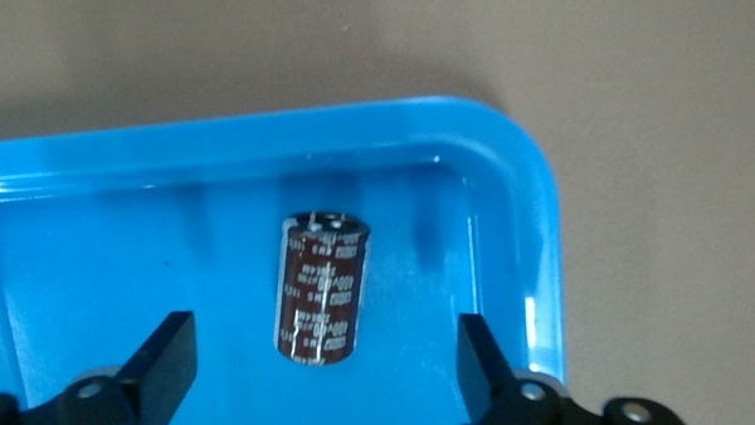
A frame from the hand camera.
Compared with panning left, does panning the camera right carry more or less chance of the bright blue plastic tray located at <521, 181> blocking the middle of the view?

More.

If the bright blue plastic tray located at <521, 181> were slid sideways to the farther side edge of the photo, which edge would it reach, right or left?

Left.

